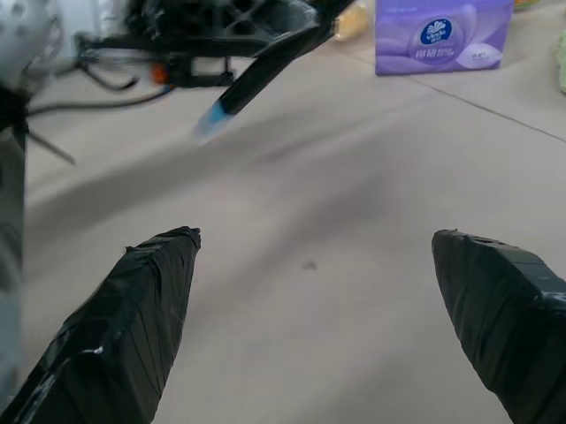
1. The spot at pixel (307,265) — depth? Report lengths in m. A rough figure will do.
The distance from the camera to the spot at pixel (307,265) is 0.21 m.
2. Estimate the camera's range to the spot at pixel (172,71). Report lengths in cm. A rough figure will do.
Measured from the camera, the spot at pixel (172,71) is 15 cm away.
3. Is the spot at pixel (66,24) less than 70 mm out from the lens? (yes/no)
no
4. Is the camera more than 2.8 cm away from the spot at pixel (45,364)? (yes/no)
yes
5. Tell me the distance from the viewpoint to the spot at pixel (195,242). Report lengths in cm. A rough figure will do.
The estimated depth of the spot at pixel (195,242) from the camera is 10 cm.
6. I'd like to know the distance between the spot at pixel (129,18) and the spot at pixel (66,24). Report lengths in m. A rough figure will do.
In the real scene, the spot at pixel (129,18) and the spot at pixel (66,24) are separated by 0.05 m, point to point.
